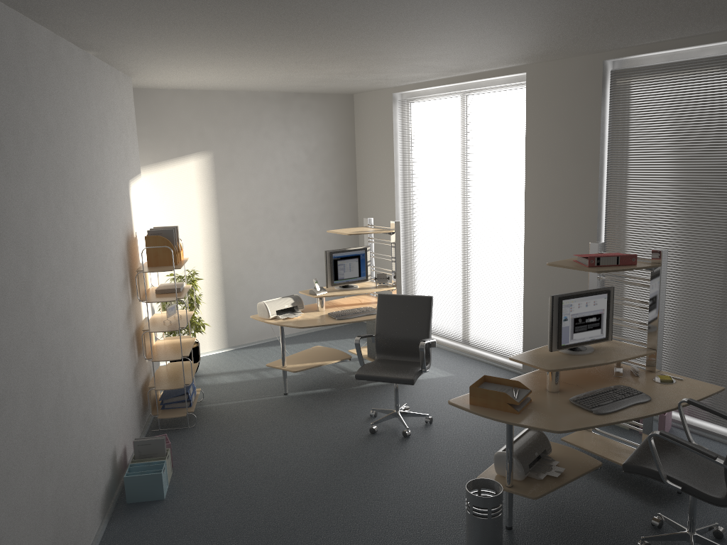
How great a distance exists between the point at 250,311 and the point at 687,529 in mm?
5274

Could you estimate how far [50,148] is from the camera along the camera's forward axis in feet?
11.3

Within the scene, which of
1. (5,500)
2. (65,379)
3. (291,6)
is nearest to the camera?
(5,500)

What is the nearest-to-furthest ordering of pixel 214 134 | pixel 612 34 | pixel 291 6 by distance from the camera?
pixel 291 6 → pixel 612 34 → pixel 214 134

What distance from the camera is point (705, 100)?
15.2 ft

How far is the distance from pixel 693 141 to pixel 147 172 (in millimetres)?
5157

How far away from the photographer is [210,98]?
22.9 ft

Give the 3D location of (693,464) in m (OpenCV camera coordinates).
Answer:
(1.79, 1.04, 3.42)

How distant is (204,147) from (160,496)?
4.03 meters

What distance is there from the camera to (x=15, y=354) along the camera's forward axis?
9.27 feet

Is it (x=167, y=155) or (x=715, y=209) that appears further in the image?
(x=167, y=155)

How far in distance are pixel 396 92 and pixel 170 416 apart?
173 inches

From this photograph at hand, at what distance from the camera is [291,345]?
24.9 ft

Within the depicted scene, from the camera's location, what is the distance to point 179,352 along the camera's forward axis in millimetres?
5376

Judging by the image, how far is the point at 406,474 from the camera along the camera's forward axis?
4.46 m

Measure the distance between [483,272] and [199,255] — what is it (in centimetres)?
319

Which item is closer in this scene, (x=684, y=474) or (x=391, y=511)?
(x=684, y=474)

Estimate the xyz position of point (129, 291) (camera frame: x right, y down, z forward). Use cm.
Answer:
(-190, 15, 511)

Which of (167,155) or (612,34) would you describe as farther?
(167,155)

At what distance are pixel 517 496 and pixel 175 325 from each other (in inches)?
119

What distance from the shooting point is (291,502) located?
4.15m

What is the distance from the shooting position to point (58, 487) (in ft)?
10.7

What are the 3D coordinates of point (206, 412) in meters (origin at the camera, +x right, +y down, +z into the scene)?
(-1.42, 1.26, 5.67)
